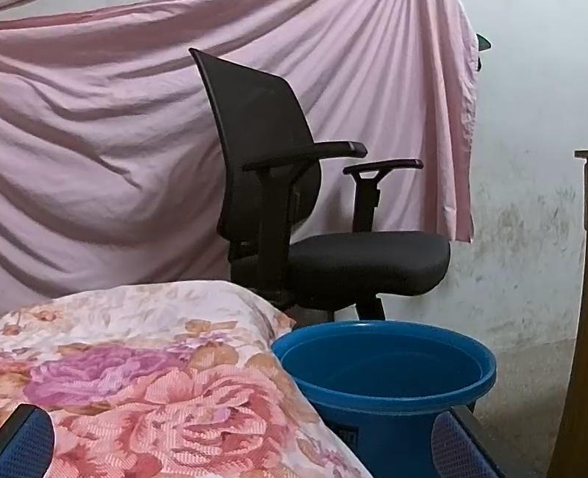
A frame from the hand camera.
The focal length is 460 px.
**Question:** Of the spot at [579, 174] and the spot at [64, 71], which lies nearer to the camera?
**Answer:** the spot at [64, 71]

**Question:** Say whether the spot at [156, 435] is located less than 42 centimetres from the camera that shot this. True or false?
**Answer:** true

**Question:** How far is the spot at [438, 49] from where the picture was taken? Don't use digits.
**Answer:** one hundred thirty-one centimetres

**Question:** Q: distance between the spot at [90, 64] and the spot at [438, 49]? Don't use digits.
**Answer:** one hundred seven centimetres

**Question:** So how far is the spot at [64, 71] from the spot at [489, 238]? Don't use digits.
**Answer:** one hundred fifty centimetres

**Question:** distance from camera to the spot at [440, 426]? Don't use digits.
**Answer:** eleven centimetres

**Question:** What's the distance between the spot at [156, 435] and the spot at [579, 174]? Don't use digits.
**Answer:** one hundred eighty-six centimetres

